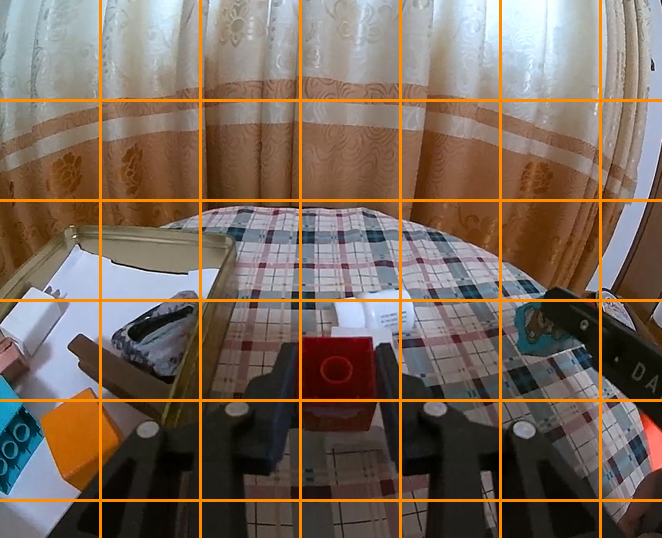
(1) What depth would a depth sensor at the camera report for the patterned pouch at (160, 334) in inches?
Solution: around 6.0 inches
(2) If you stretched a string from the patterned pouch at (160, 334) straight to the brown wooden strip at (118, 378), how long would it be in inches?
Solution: around 1.5 inches
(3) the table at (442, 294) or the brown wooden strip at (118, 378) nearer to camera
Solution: the brown wooden strip
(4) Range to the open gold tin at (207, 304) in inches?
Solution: around 6.5 inches
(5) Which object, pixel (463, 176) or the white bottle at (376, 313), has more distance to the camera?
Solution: pixel (463, 176)
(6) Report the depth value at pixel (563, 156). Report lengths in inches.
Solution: around 18.1 inches
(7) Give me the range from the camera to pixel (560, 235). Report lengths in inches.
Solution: around 20.1 inches
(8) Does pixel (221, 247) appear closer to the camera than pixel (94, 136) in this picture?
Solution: yes
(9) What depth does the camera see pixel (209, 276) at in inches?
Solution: around 9.8 inches
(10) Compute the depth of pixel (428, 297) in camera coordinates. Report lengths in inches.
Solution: around 10.7 inches
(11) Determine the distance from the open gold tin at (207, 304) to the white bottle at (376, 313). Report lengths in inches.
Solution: around 4.4 inches
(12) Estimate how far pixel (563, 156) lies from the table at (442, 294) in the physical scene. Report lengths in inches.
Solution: around 19.8 inches
